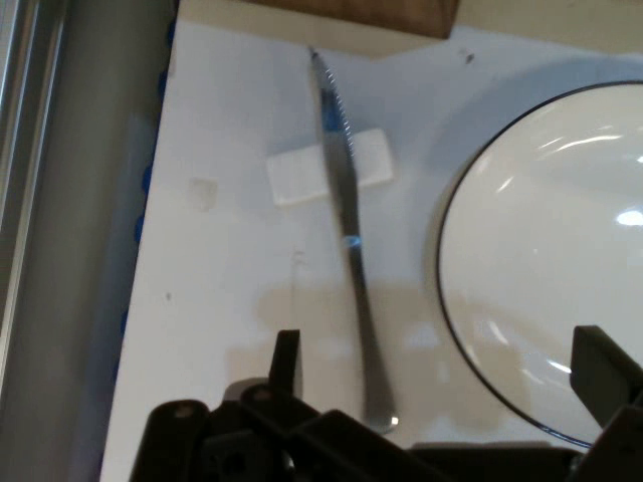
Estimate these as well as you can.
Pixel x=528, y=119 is 2.8 cm above the work surface.
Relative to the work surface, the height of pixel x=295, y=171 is 1.6 cm.
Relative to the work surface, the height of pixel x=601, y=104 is 2.2 cm.
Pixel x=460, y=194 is 3.0 cm above the work surface.
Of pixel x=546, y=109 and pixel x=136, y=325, pixel x=136, y=325 is lower.
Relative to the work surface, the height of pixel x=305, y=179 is 1.6 cm.
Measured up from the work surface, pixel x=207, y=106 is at 0.0 cm.
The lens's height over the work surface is 35.6 cm.
